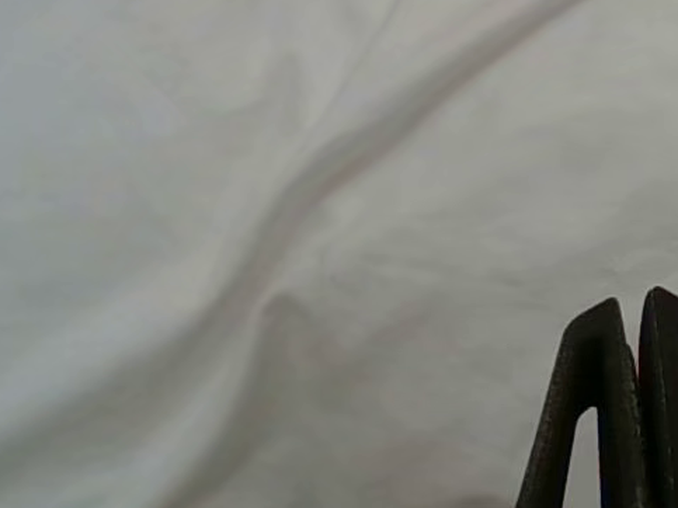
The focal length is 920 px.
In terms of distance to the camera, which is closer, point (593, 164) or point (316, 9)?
point (593, 164)

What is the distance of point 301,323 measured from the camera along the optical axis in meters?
0.309

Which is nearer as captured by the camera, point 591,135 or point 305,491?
point 591,135

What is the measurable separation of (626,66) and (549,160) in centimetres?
3.9

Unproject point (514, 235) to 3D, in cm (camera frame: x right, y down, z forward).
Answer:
(5.4, -0.6, 28.5)

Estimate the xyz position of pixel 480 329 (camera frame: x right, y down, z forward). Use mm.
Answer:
(45, 23, 290)

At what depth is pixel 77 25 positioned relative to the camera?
0.354 m

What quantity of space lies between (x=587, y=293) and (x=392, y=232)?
0.065 m

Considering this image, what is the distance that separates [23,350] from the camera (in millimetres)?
335

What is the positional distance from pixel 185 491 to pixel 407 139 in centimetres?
14.7

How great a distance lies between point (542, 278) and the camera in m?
0.281

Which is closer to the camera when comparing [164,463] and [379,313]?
[379,313]

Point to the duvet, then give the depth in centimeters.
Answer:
(355,202), 30.4 centimeters

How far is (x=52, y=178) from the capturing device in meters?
0.338

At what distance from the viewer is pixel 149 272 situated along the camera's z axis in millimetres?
323

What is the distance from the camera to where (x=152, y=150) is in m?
0.329

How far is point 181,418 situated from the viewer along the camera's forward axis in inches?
12.94

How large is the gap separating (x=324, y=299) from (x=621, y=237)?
97 millimetres
